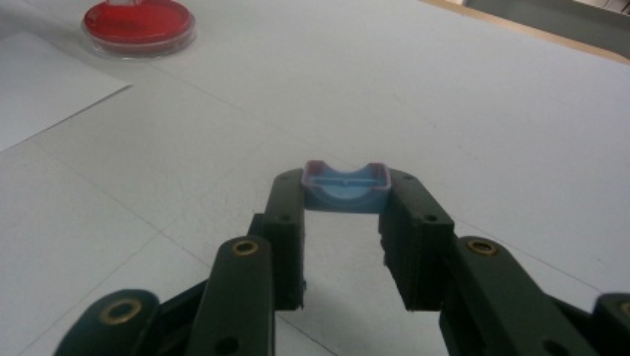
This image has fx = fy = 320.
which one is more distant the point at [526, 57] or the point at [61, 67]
The point at [526, 57].
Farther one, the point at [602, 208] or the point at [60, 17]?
The point at [60, 17].
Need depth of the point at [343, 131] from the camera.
8.1 inches.
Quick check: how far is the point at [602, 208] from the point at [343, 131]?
6.2 inches.
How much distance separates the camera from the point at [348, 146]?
7.8 inches.
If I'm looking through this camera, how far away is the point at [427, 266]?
2.9 inches.
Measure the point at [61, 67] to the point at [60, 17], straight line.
3.1 inches.
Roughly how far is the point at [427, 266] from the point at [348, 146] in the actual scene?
5.2 inches.
